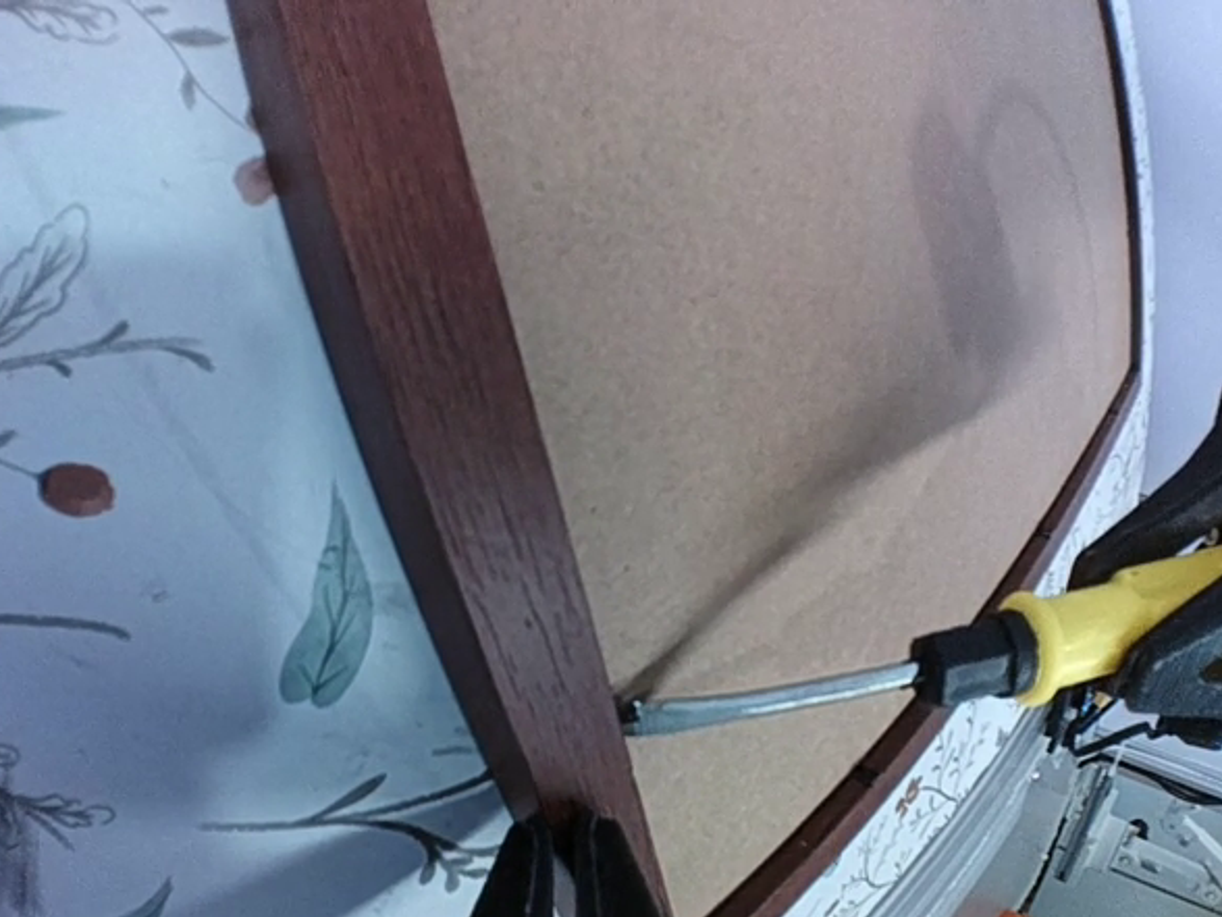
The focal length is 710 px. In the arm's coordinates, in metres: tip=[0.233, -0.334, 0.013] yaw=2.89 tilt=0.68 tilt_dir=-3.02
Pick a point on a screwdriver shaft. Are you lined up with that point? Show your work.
Screwdriver shaft: at (774, 697)
Where the gripper would land if it went straight down: (563, 848)
Error right in the picture ≈ 0.032 m
Error up in the picture ≈ 0.019 m
Picture right, in the arm's axes = (cos(yaw), sin(yaw)) = (cos(2.89), sin(2.89)) = (-0.969, 0.249)
Picture up, in the arm's axes = (-sin(yaw), cos(yaw)) = (-0.249, -0.969)
Move = error right × picture right + error up × picture up = 0.032 × (-0.969, 0.249) + 0.019 × (-0.249, -0.969) = (-0.036, -0.010) m
New position = tip + move = (0.233, -0.334) + (-0.036, -0.010) = (0.197, -0.344) m
Distance to move = √((-0.036)² + (-0.010)²) = 0.037 m
Lined up (within 0.02 m)? 0.037 ≥ 0.02, so no
